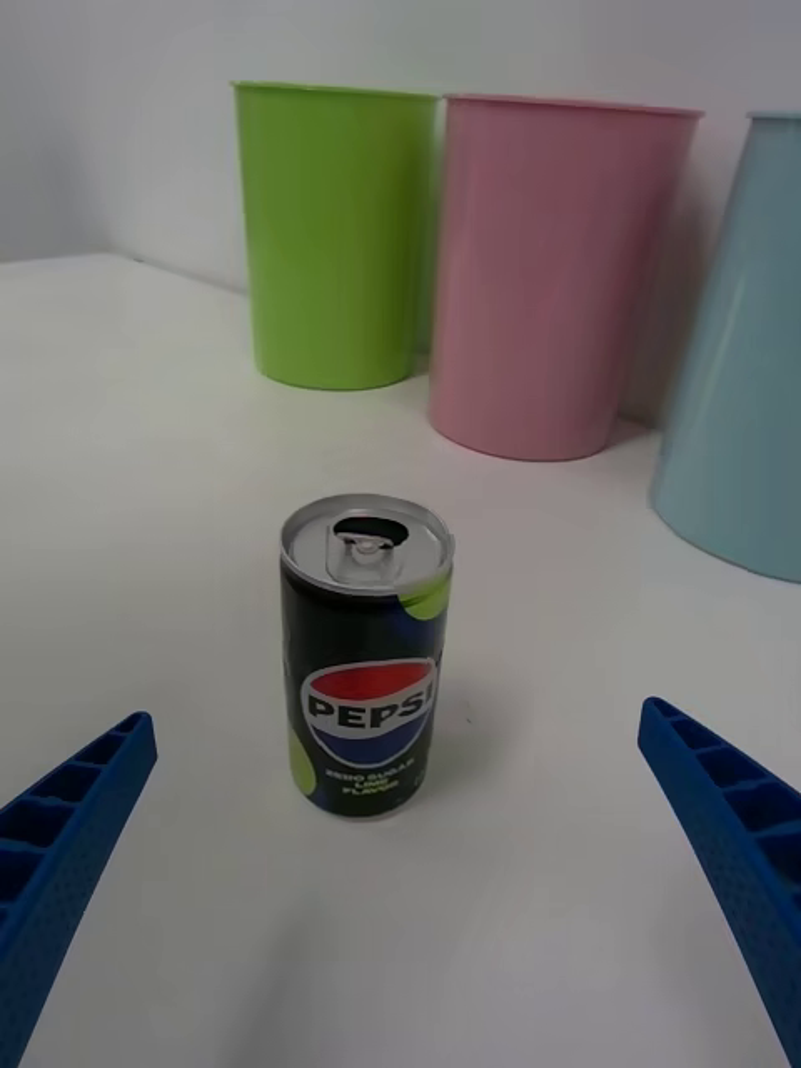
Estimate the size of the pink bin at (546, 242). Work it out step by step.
Actual size ~ 21.7 cm
Opposite edges: (547, 459), (574, 103)
Apparent size = sqrt((574 - 547)**2 + (459 - 103)**2) = 357 px
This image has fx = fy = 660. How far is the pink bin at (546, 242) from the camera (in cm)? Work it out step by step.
Distance = focal length * actual size / apparent size = 660 * 21.7 / 357 = 40.1 cm
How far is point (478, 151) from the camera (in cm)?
39.1
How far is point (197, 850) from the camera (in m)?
0.217
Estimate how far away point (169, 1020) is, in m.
0.176
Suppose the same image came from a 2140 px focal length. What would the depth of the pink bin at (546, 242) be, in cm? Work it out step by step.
Distance = focal length * actual size / apparent size = 2140 * 21.7 / 357 = 130.1 cm
